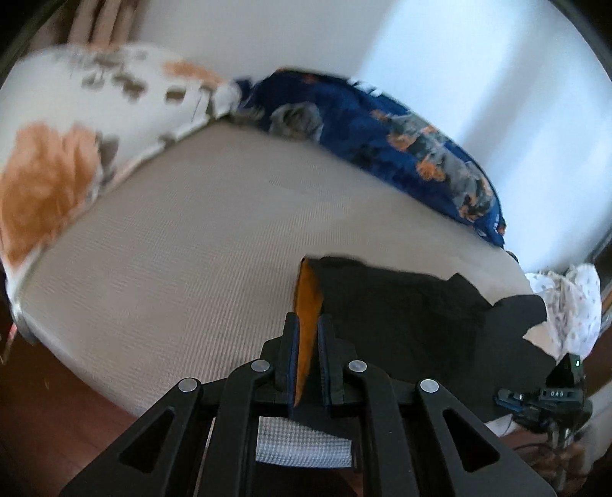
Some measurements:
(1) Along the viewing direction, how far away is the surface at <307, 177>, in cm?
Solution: 39.1
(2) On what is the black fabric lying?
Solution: On the beige padded surface
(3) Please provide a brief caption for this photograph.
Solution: A black gripper reaches toward a dark cloth on a beige padded surface.
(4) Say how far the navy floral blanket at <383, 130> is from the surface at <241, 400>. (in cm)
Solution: 53.8
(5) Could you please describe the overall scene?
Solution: A wide-angle view shows a beige padded surface resembling a bed or mattress, with a black piece of fabric lying on it near a black two-fingered gripper. A white floral fabric item and a navy floral one rest along the far edges, in front of a pale wall. Part of another dark mechanical device is visible at the right, and a reddish-brown floor appears at the lower left.
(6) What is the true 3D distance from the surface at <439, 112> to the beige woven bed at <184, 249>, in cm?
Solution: 69.8
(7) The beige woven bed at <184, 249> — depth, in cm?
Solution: 21.3
